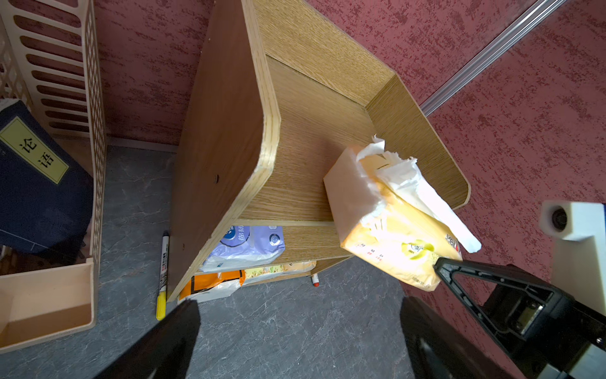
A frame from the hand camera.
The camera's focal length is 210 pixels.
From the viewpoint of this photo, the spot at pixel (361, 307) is 59.5cm away.
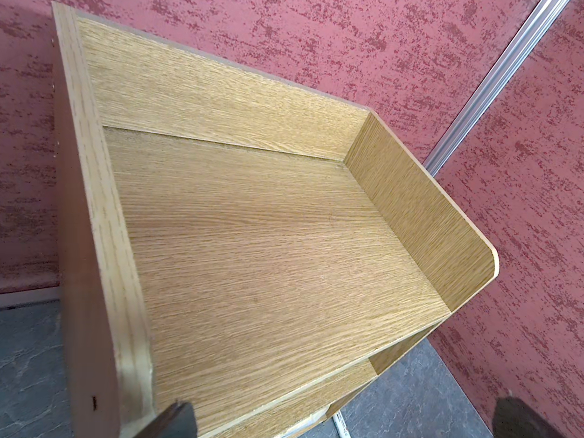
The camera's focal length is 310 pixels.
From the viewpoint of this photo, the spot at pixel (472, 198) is 70.7cm away.
